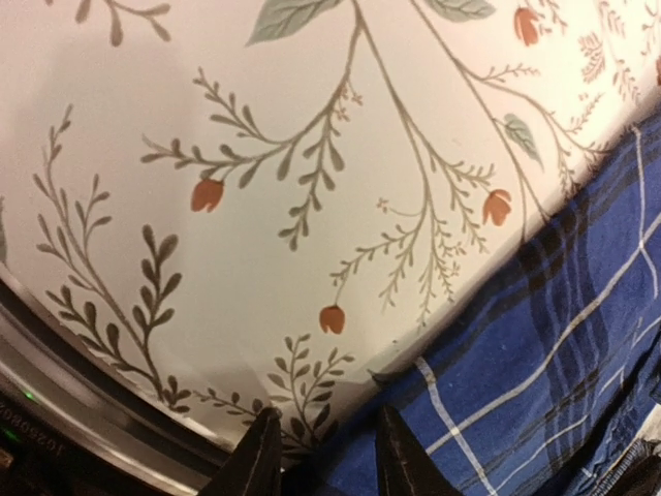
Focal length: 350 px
### Camera distance of point 539,38, in m?
0.082m

### Which object lies further away from the lens, point 344,229 or point 378,397?
Point 378,397

### Report the depth value at point 423,249. Answer in m.
0.091m

### If you measured from the camera, how much farther would point 274,312 be than point 175,109, in m?
0.020m

### What is the depth value of point 197,227, in m?
0.072m

